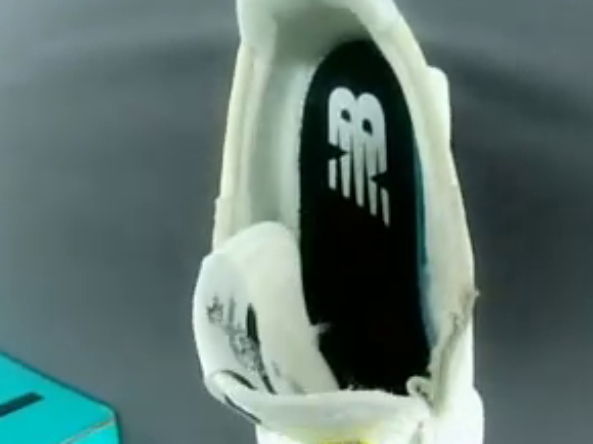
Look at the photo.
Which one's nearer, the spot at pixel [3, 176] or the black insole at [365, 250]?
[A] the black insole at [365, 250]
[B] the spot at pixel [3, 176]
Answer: [A] the black insole at [365, 250]
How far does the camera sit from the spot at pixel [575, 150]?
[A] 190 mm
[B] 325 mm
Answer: [A] 190 mm
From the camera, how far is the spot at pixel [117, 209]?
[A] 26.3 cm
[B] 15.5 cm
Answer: [A] 26.3 cm
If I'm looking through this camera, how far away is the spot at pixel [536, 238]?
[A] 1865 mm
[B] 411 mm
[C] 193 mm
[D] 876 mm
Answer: [C] 193 mm
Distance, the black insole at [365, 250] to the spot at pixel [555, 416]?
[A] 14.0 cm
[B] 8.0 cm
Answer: [A] 14.0 cm
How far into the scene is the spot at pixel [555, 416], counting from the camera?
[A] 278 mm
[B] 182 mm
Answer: [B] 182 mm
